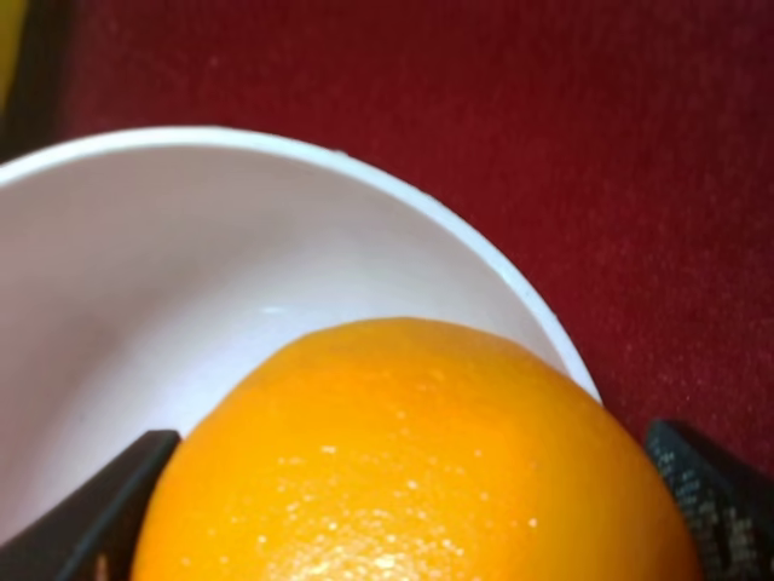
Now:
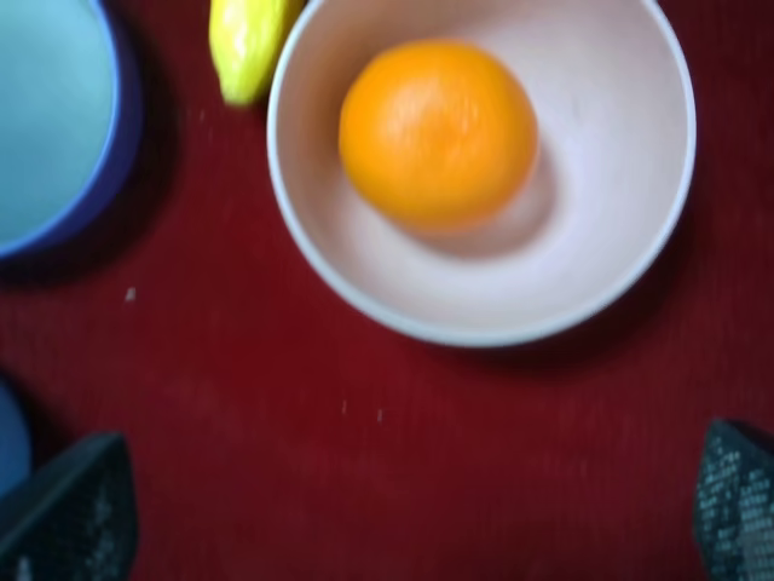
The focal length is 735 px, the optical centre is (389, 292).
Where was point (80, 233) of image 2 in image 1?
out of view
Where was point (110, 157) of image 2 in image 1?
out of view
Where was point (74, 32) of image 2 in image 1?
out of view
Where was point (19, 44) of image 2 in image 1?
out of view
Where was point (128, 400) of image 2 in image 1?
out of view
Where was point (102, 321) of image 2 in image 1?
out of view
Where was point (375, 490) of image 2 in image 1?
out of view
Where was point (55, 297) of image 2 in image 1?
out of view
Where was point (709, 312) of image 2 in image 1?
out of view
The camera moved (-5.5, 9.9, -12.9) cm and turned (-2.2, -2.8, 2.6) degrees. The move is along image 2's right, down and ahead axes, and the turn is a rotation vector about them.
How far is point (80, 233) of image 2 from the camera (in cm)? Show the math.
Match in image 1: out of view, so can't triangulate
Estimated depth ≈ 33.8 cm
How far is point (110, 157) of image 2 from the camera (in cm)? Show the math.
Match in image 1: out of view, so can't triangulate
Estimated depth ≈ 30.8 cm
